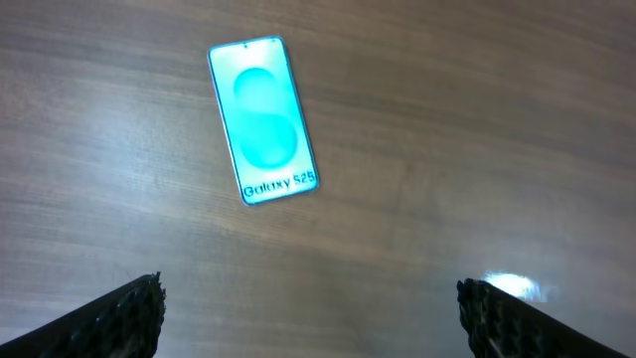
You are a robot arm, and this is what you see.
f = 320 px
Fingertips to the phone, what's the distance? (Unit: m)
0.230 meters
